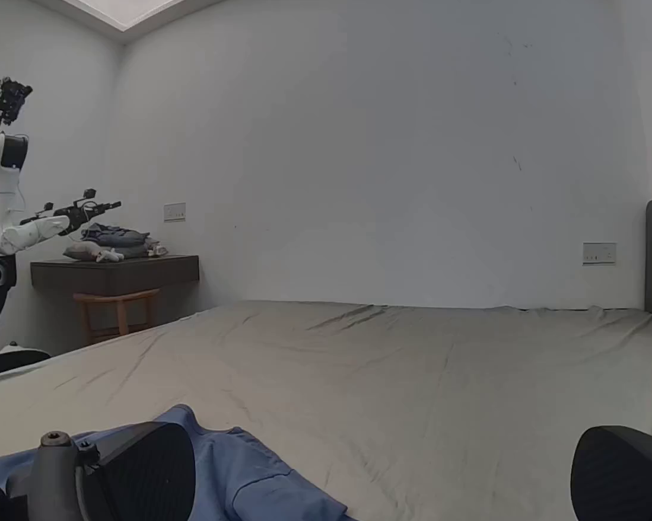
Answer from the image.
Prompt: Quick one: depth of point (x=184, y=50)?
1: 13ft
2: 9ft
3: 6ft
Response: 3

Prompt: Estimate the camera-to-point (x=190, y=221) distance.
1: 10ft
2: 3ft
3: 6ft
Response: 3

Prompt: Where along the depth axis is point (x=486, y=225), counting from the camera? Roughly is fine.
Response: 4ft.

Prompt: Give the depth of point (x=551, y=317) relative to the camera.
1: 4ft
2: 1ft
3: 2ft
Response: 1

